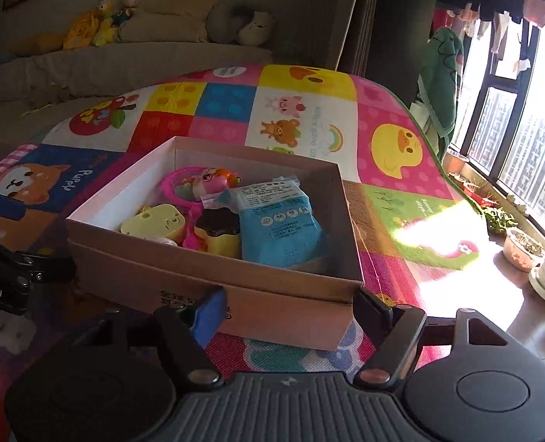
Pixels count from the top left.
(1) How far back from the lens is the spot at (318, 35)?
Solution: 45.2 in or so.
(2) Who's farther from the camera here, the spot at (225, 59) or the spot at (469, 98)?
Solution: The spot at (469, 98), by depth.
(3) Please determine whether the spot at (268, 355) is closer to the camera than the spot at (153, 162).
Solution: Yes
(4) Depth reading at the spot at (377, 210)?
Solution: Close to 15.7 in.
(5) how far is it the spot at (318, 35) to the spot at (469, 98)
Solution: Close to 95.1 in.
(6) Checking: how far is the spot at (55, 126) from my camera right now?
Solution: Roughly 17.1 in.
